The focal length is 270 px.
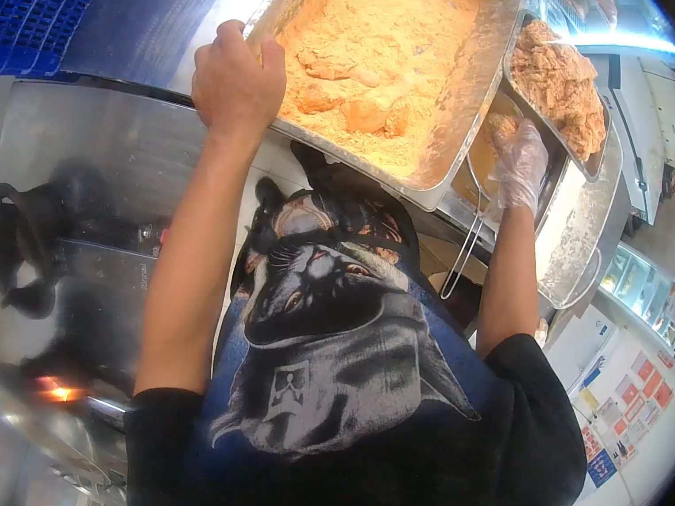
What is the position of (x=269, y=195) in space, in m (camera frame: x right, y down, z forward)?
(-0.319, -0.273, 1.233)

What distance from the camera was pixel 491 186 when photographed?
1.256 ft

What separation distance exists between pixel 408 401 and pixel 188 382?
0.641ft

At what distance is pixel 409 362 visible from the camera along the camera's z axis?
125 mm

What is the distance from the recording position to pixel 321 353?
5.80 inches

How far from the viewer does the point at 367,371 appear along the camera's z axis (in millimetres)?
119

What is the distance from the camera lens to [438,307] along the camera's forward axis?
0.27 meters

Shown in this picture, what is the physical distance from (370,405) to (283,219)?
30.3 cm

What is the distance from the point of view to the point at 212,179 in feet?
0.76

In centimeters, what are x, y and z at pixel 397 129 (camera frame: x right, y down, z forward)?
(10.0, -20.0, 40.4)

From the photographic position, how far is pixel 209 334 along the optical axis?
0.803 ft

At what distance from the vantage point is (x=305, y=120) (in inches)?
13.73

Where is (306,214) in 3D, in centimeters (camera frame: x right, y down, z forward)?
(-4.1, -5.2, 36.3)

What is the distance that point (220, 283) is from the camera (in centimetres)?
26.0
